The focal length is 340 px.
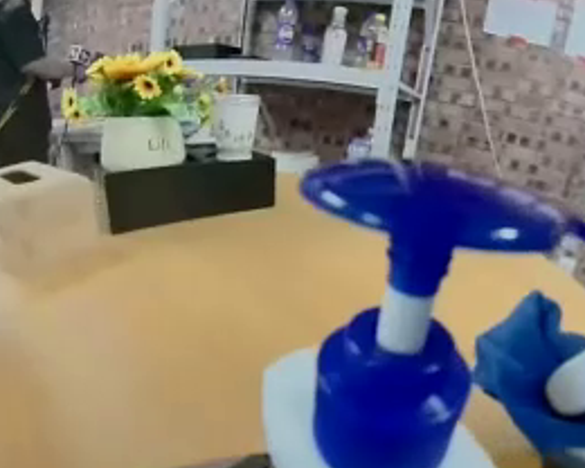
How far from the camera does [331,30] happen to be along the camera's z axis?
1.057m

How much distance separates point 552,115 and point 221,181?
4.642 ft

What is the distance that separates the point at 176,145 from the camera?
54.1 centimetres

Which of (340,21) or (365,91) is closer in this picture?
(340,21)

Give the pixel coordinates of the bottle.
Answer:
(399,464)

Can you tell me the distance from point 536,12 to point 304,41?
39.72 inches

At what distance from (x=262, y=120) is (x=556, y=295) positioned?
170.8cm

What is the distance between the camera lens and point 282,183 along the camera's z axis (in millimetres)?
739

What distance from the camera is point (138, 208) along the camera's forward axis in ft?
1.522

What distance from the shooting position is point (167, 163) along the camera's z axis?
52.8 cm

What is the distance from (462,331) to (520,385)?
0.150 m

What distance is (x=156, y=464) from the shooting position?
0.543 feet

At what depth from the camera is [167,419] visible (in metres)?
0.196

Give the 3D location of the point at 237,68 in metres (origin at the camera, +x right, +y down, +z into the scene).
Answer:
(-0.203, -0.556, 1.160)

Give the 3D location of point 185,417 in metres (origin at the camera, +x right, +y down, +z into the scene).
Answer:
(-0.071, 0.109, 0.197)

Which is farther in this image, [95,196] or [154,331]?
[95,196]

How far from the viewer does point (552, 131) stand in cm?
117.6

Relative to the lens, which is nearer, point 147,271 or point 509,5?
point 147,271
